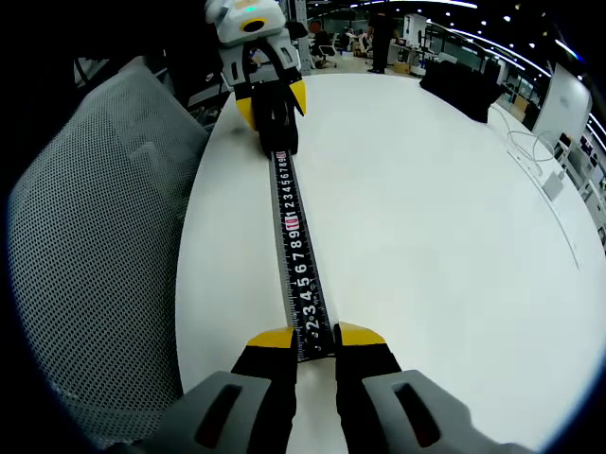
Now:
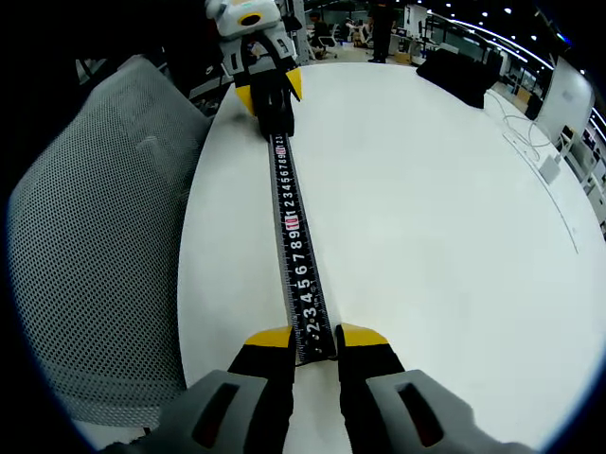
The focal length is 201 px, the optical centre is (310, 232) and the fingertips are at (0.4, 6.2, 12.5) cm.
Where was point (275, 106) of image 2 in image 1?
[277, 121]
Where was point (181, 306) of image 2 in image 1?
[178, 315]
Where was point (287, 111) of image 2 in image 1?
[290, 127]
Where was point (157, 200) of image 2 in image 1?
[154, 213]
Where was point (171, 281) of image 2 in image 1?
[169, 292]
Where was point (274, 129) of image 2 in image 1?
[276, 146]
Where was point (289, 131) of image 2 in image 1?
[292, 148]
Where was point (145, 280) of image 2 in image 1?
[142, 290]
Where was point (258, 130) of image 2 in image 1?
[258, 146]
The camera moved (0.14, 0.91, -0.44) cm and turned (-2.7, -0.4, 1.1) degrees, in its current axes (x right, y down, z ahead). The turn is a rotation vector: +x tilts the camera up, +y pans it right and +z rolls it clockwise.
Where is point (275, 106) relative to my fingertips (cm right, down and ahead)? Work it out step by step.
Match in image 1: (277, 121)
Lens distortion: too large to triangulate
Depth ≈ 19.8 cm
Right of the camera ≈ -4.1 cm
Down from the camera ≈ -14.7 cm
From the fingertips = (right, down, depth) - fingertips = (-4.1, -14.7, 19.8) - (0.4, 6.2, 12.5) = (-4.5, -20.9, 7.3) cm
Between the fingers? no
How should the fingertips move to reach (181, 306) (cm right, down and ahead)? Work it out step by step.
Match in image 1: (178, 315)
Lens distortion: too large to triangulate
Depth ≈ 14.0 cm
Right of the camera ≈ -11.2 cm
Down from the camera ≈ 6.4 cm
From the fingertips = (right, down, depth) - fingertips = (-11.2, 6.4, 14.0) - (0.4, 6.2, 12.5) = (-11.6, 0.2, 1.5) cm
Between the fingers? no
